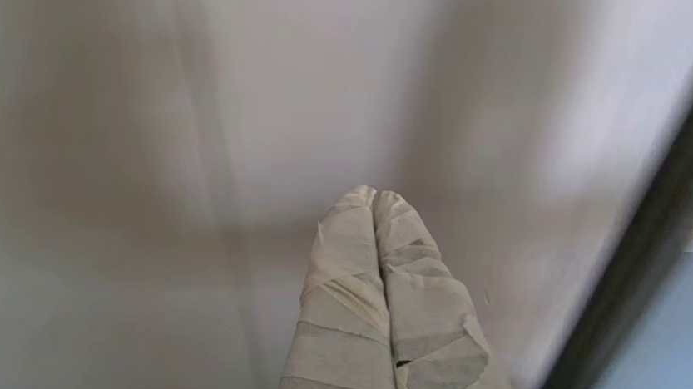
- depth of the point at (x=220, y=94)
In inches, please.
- 20.1 in
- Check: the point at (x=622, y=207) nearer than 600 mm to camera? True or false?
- false
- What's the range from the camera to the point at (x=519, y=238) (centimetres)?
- 73.7 cm
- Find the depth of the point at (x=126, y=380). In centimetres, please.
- 77.1 cm
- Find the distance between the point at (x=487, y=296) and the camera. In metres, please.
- 0.806 m
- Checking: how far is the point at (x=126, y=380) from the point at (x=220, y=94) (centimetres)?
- 49.2 cm
